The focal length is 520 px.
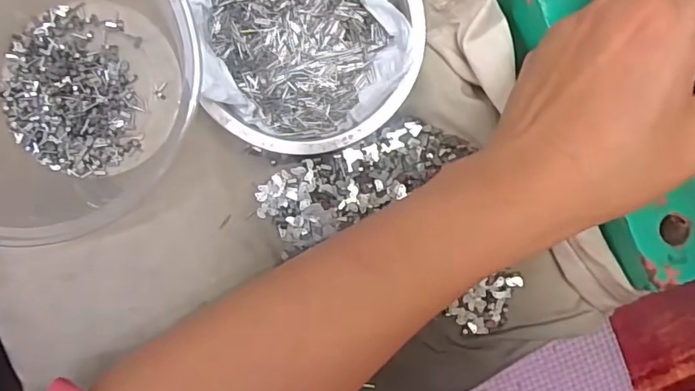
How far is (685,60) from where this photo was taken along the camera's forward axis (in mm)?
174

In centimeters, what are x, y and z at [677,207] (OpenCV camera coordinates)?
(15.5, 0.5, 26.1)

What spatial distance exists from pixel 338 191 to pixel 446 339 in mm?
99

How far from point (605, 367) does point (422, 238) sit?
19.3cm

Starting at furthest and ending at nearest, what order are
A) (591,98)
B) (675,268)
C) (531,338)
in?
(531,338) > (675,268) > (591,98)

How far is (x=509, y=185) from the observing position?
0.599 feet

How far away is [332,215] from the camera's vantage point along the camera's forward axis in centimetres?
28.2

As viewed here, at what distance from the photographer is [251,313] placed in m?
0.198

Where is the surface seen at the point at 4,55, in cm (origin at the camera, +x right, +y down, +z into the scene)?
(-18.3, -7.4, 25.8)

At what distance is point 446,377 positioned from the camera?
0.298 m

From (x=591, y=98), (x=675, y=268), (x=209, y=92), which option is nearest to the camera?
(x=591, y=98)

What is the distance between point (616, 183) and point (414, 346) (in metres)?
0.150

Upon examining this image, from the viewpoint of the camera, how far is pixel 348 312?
183mm

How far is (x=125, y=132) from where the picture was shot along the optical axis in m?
0.276

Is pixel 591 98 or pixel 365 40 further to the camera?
pixel 365 40

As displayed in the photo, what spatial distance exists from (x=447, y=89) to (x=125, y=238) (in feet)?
0.620

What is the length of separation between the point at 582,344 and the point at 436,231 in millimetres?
175

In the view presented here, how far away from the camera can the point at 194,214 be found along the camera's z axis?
27.7cm

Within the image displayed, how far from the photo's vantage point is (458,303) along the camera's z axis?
0.295m

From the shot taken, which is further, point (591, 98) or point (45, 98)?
point (45, 98)

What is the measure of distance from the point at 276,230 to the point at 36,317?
0.138 metres

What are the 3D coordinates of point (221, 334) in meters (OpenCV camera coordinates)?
(-0.047, 0.052, 0.195)

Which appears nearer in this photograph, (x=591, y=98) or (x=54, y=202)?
(x=591, y=98)
